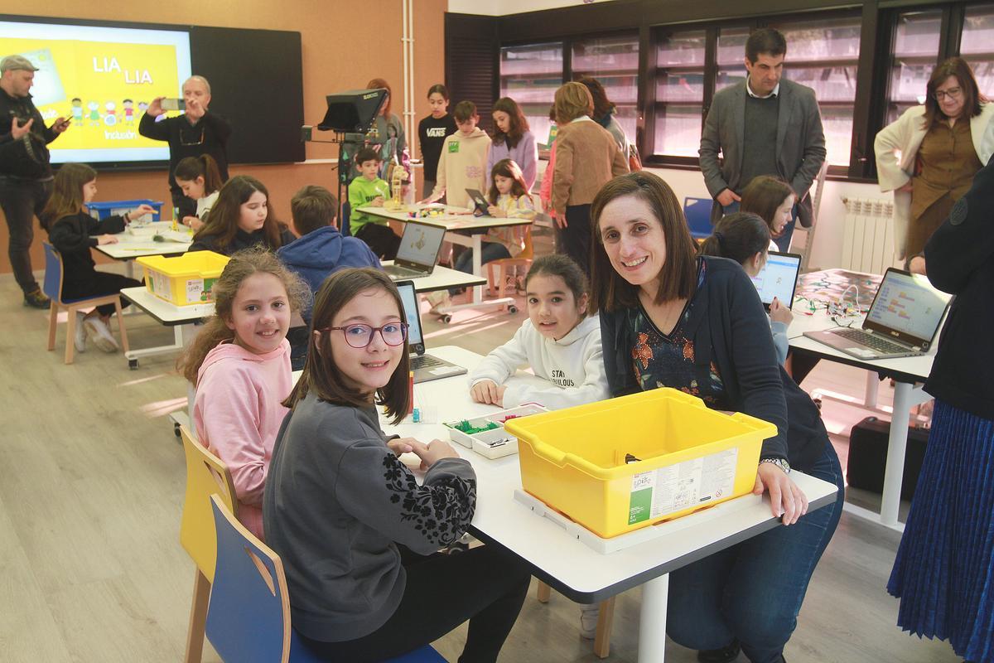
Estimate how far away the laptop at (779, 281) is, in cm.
350.6
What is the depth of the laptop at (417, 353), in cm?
286.9
